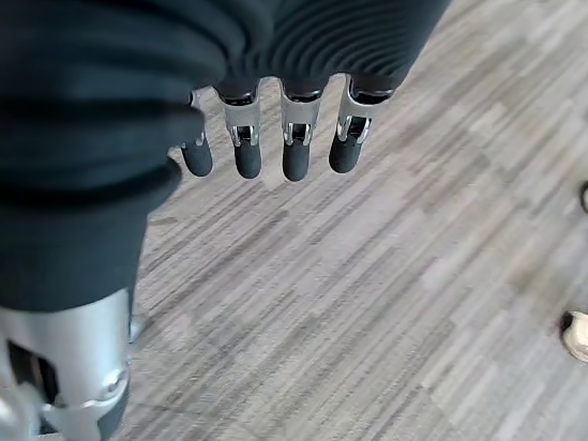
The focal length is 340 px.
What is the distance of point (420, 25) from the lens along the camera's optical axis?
0.244ft

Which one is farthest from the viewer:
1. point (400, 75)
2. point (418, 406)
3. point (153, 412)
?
point (418, 406)

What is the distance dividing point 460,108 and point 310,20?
2.714 ft

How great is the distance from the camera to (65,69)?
1.72 inches

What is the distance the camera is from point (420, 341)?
2.197 feet

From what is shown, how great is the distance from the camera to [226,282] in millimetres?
567

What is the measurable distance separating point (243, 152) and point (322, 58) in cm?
8.8

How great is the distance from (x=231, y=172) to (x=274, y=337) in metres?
0.303

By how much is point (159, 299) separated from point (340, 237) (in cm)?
34.3

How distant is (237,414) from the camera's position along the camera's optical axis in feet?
1.763

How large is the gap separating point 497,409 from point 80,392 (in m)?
0.870

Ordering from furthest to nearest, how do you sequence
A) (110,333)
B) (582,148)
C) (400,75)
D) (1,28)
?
1. (582,148)
2. (400,75)
3. (110,333)
4. (1,28)

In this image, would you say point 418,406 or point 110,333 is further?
point 418,406

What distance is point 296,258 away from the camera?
613 mm

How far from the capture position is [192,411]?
0.515 metres

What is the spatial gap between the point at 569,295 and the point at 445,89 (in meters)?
0.556

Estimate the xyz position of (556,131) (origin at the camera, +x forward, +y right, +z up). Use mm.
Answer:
(874, 625, 211)

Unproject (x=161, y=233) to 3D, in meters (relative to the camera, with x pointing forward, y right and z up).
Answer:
(0.547, -0.221, -0.022)

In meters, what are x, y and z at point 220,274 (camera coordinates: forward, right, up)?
(0.565, -0.127, -0.093)

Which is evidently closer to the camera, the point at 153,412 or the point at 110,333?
the point at 110,333

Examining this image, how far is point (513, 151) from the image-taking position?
820mm

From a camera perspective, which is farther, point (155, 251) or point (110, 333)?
point (155, 251)

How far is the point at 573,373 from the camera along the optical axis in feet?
2.592
